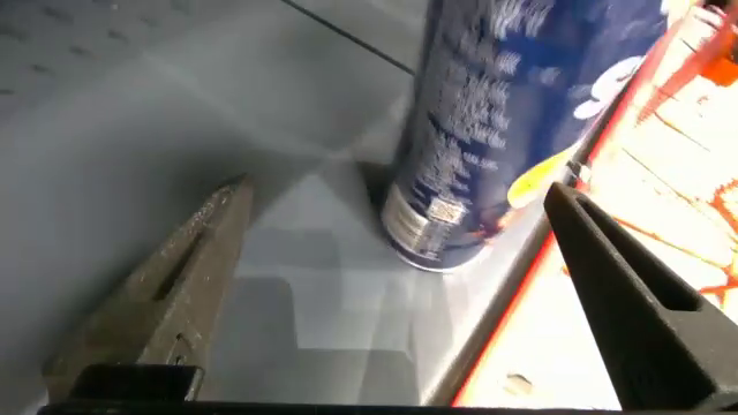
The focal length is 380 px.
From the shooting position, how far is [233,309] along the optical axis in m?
0.177

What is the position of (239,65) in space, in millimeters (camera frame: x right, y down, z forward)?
(-91, -104, 263)

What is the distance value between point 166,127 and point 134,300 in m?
0.180

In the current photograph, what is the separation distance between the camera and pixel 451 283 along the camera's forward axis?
20.3cm

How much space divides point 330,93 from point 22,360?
0.213 meters

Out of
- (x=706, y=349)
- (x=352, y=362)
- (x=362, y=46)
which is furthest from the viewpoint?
(x=362, y=46)

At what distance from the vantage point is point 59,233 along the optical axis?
0.603 ft

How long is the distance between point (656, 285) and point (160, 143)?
23.8 cm

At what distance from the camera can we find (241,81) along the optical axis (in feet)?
0.838

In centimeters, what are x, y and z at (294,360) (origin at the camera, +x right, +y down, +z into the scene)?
(-3.4, 6.6, 16.9)

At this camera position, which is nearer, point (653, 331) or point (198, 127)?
point (653, 331)

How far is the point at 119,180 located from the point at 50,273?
5.6 cm

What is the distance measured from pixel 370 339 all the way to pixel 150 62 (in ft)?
0.750

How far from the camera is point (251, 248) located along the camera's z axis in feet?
0.636

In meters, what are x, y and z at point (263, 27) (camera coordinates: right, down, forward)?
(-0.082, -0.144, 0.289)

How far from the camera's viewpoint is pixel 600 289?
0.318 feet

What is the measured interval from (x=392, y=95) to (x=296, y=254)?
139 mm

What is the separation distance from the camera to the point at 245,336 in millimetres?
172

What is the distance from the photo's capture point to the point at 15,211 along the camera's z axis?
0.186 m

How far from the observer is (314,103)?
254mm

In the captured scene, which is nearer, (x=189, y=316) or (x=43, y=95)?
(x=189, y=316)

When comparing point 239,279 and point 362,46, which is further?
point 362,46

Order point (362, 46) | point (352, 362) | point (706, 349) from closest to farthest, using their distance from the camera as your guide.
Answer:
point (706, 349)
point (352, 362)
point (362, 46)
